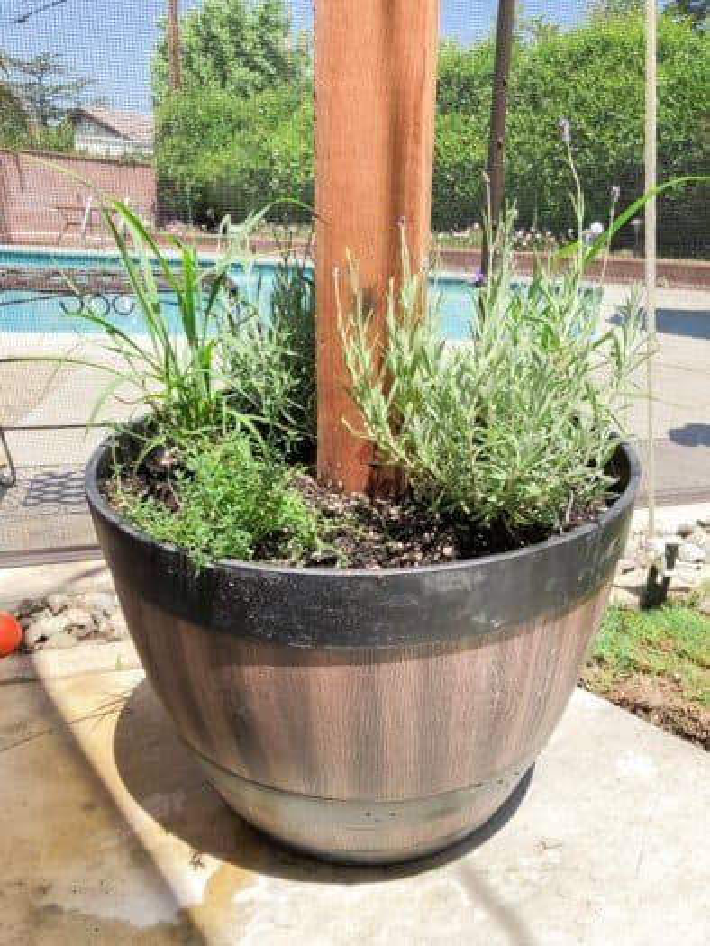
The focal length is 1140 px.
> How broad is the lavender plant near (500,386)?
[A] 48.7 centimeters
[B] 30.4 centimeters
[B]
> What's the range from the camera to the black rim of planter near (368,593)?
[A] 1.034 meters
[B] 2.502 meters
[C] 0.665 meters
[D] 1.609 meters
[A]
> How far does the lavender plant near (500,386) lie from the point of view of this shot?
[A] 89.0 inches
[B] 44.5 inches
[B]
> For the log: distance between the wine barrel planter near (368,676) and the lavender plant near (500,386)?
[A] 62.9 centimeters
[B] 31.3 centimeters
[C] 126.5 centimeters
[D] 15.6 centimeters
[B]
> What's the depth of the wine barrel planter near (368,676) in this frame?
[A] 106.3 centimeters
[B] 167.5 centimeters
[A]
